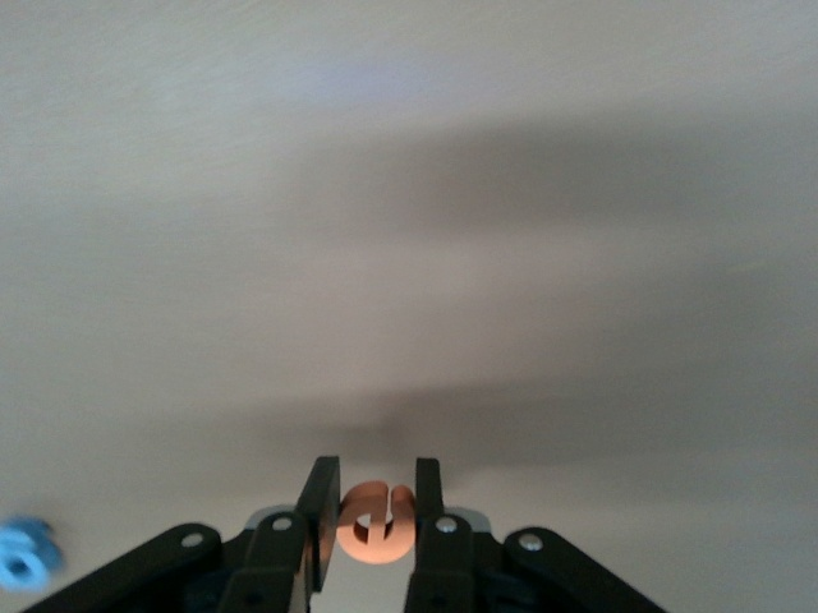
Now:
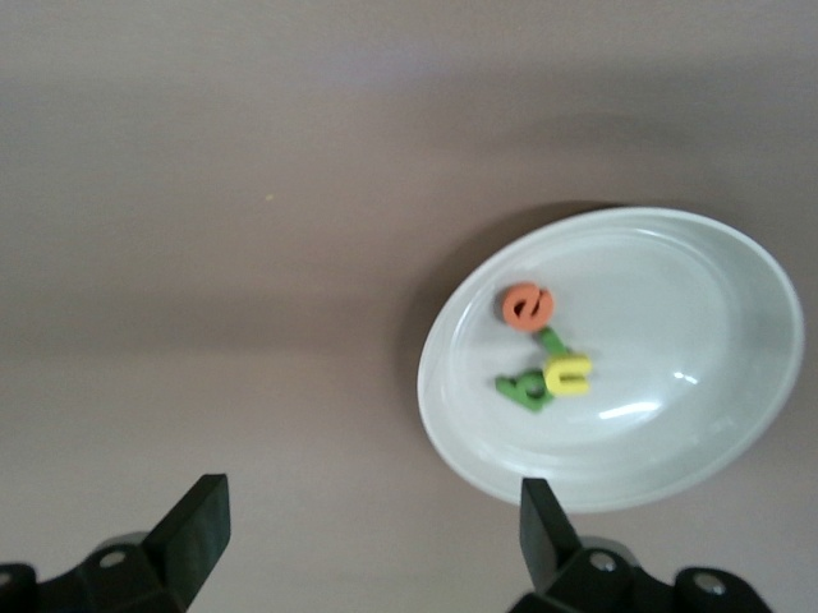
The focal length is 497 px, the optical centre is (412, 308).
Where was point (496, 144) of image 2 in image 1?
out of view
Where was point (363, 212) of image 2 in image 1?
out of view
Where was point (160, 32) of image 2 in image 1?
[633, 33]
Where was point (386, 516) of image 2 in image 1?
out of view
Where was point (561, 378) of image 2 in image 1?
out of view
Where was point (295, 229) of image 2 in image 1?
[763, 311]
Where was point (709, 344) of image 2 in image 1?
out of view
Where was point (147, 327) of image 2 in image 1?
[494, 469]
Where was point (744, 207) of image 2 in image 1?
out of view
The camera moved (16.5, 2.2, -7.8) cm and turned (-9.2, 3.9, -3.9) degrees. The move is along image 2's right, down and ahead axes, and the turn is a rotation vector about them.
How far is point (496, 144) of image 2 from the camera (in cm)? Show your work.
Match in image 1: out of view, so can't triangulate
Depth ≈ 22.7 cm
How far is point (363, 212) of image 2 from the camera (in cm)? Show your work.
Match in image 1: out of view, so can't triangulate
Depth ≈ 24.4 cm
